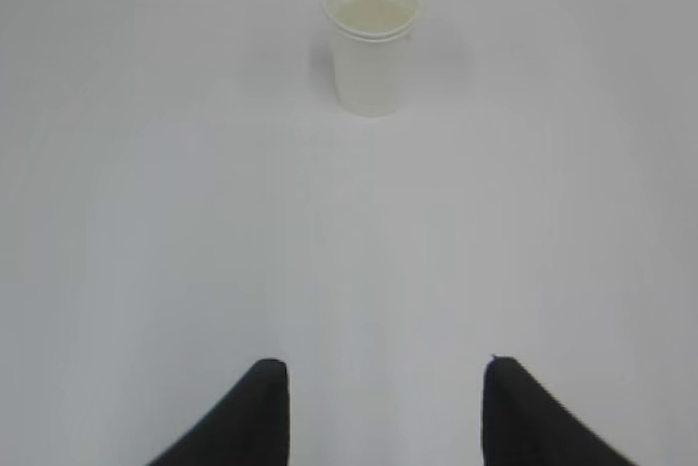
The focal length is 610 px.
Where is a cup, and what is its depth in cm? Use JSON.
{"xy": [370, 3], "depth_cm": 43.1}
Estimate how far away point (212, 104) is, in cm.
47.5
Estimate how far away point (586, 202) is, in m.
0.434
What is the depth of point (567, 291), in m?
0.395
